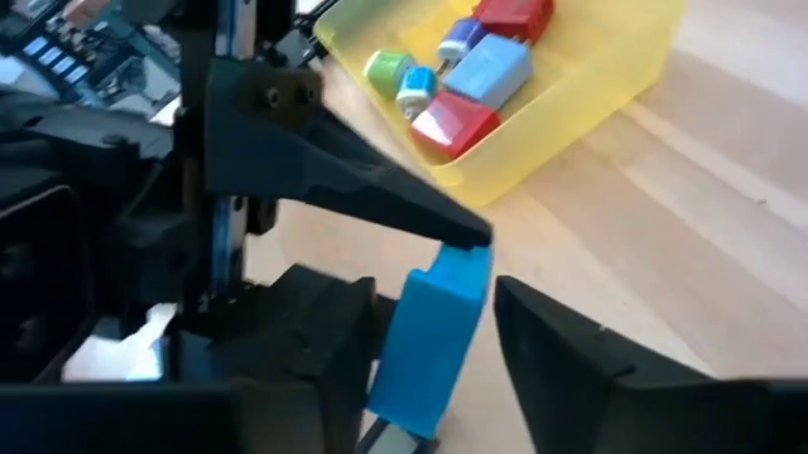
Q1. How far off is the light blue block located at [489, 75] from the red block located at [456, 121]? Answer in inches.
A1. around 1.8in

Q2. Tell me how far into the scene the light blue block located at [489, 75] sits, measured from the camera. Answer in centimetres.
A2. around 30.7cm

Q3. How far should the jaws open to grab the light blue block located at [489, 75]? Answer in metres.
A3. around 0.057m

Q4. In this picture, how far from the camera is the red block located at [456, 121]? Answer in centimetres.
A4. around 30.1cm

